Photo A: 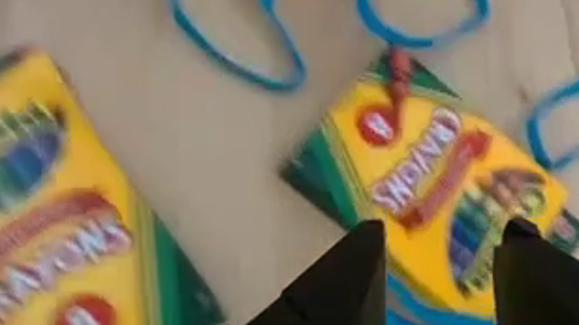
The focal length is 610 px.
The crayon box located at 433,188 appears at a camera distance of 9.0 inches.
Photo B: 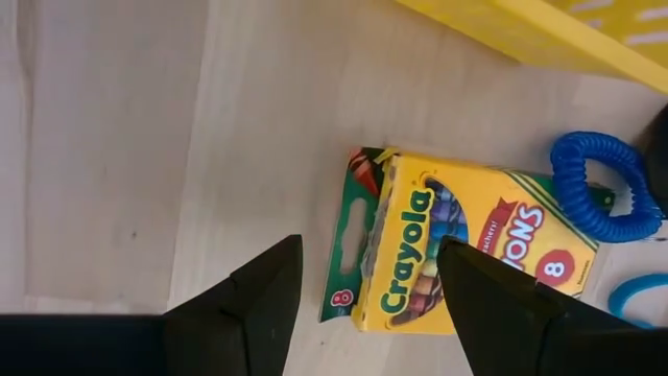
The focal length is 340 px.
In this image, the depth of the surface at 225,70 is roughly 4.2 inches.
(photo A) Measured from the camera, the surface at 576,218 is 9.6 inches away.
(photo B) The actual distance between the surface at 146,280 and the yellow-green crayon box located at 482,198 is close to 5.0 inches.
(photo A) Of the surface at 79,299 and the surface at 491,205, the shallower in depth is the surface at 79,299.
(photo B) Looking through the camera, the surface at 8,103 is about 3.9 inches away.
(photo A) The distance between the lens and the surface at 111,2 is 9.4 inches.
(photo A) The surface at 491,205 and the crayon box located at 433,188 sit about 1.0 inches from each other.
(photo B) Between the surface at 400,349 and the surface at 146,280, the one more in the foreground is the surface at 146,280.
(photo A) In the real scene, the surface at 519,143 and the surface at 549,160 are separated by 0.6 inches, point to point.
